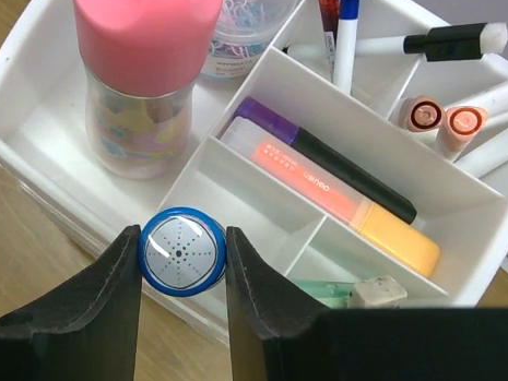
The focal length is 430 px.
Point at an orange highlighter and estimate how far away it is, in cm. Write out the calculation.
Position in the image: (365, 216)
Endpoints: (229, 128), (435, 263)
Size in the image = √((435 − 229)² + (263 − 128)²) = 246 px
Real size ≈ 11.5 cm
Depth = focal length × real size ÷ size in the image = 430 × 11.5 ÷ 246 = 20.1 cm
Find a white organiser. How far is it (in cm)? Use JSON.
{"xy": [27, 109], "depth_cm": 21.9}
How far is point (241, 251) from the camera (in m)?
0.117
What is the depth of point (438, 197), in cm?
21.1
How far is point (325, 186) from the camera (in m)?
0.201
